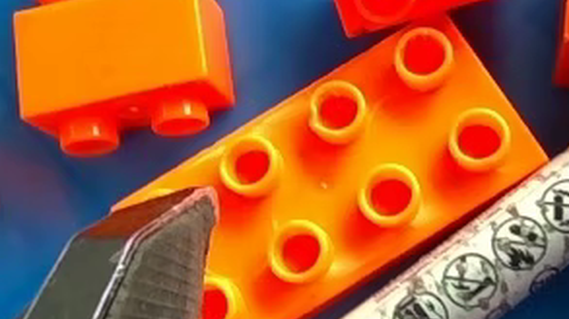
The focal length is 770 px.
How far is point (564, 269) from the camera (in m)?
0.118
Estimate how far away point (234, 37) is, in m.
0.134
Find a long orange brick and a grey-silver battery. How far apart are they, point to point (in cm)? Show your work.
Long orange brick: pixel (338, 193), depth ≈ 11.6 cm
Grey-silver battery: pixel (482, 271), depth ≈ 10.8 cm
Difference across the image ≈ 2.3 cm
Depth difference = 11.6 - 10.8 = 0.8 cm
Straight-line distance = sqrt(difference across the image^2 + depth difference^2) = sqrt(2.3^2 + 0.8^2) = 2.4 cm
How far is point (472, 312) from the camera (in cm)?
10.8
